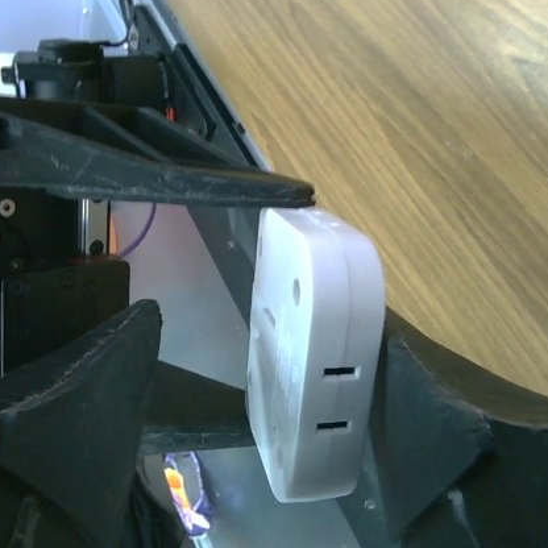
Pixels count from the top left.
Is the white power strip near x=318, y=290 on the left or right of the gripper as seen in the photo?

Right

